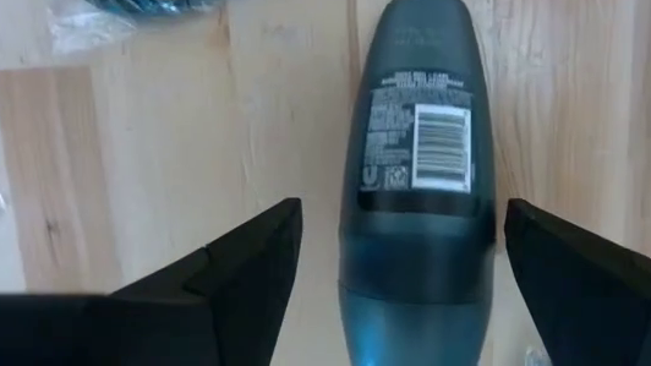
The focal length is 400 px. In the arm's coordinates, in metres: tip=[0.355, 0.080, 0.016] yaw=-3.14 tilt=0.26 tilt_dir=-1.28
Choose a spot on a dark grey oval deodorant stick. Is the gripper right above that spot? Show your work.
Dark grey oval deodorant stick: pixel (419, 223)
Where the gripper would land: (404, 213)
Offset right in the image: about 0.004 m
Offset up in the image: about 0.000 m
Image right, in the arm's axes = (cos(yaw), sin(yaw)) = (cos(-3.14), sin(-3.14)) = (-1.000, -0.002)
Image up, in the arm's axes = (-sin(yaw), cos(yaw)) = (0.002, -1.000)
Move = offset right * image right + offset up * image up = 0.004 * (-1.000, -0.002) + 0.000 * (0.002, -1.000) = (-0.004, 0.000) m
Target = tip + move = (0.355, 0.080) + (-0.004, 0.000) = (0.351, 0.080) m
Distance to move = sqrt((-0.004)^2 + 0.000^2) = 0.004 m
Lined up (within 0.02 m)? 0.004 < 0.02, so yes
